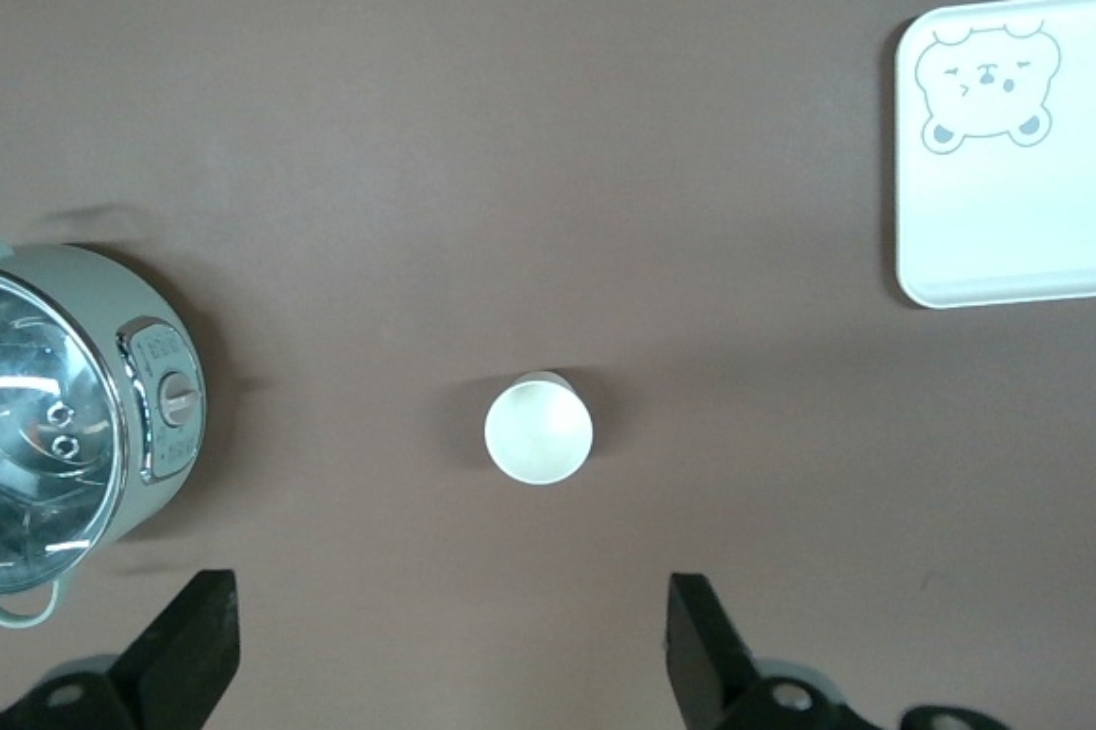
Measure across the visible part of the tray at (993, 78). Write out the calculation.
Actual span ≈ 22.1 cm
Opposite edges: (995, 2), (995, 302)
Span in the image = 302 - 2 = 300 px
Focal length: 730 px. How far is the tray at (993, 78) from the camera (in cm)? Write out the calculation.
Distance from the camera = focal length × actual span / span in the image = 730 × 22.1 / 300 = 53.8 cm
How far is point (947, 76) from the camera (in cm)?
54.2
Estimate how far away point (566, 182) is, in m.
0.577
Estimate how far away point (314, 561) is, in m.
0.645
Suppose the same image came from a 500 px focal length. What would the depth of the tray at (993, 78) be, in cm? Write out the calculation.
Distance from the camera = focal length × actual span / span in the image = 500 × 22.1 / 300 = 36.8 cm
